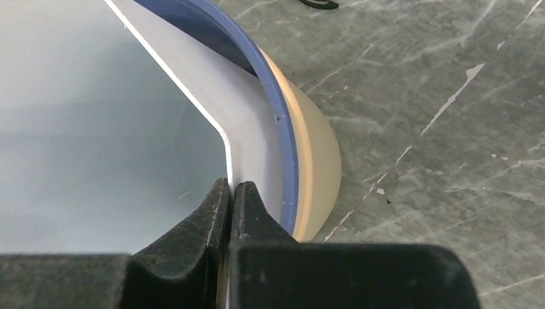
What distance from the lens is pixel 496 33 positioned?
1.384ft

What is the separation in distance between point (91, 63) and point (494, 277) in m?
0.433

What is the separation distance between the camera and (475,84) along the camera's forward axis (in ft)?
1.405

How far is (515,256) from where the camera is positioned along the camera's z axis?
0.416 metres

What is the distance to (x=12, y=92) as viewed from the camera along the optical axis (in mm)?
231

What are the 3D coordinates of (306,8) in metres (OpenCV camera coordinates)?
(0.042, -0.184, 0.488)

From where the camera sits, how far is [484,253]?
0.425 m

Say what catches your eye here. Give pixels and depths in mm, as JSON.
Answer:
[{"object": "thin white wall", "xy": [43, 104], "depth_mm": 253}]

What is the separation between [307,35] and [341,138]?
0.136 meters

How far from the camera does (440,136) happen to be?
1.441 feet

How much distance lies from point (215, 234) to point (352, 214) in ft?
1.300

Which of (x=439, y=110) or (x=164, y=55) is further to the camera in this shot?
(x=439, y=110)

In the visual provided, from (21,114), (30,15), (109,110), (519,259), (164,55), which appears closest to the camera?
(164,55)

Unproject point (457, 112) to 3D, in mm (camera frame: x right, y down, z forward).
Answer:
(200, -46, 434)

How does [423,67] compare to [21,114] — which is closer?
[21,114]

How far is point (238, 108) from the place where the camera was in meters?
0.168

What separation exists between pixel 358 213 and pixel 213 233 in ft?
1.299

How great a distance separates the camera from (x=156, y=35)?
6.34 inches
